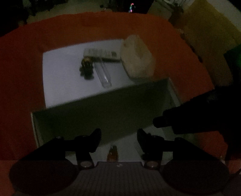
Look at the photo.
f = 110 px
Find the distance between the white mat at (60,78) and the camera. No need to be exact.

roughly 31cm

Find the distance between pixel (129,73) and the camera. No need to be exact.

roughly 36cm

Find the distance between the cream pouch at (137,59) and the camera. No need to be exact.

roughly 35cm

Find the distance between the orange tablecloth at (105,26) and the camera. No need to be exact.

roughly 52cm

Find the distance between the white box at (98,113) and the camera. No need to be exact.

roughly 33cm

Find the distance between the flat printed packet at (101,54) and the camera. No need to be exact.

roughly 36cm

